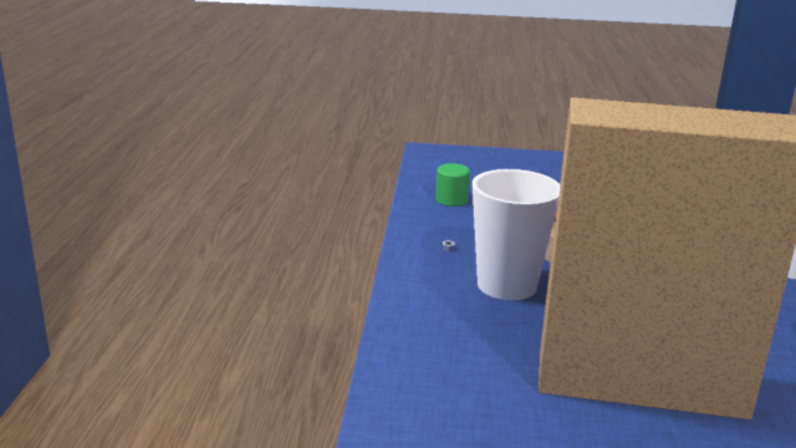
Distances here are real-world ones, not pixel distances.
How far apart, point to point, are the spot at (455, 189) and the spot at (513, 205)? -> 193 mm
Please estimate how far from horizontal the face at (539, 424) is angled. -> 0 deg
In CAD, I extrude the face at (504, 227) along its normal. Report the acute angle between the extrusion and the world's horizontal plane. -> 7 deg
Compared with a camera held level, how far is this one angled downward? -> 25 deg
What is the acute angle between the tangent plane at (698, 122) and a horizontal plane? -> 0 deg
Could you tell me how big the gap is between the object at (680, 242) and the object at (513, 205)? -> 60 mm
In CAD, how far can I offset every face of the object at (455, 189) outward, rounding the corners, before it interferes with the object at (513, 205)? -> 124 mm
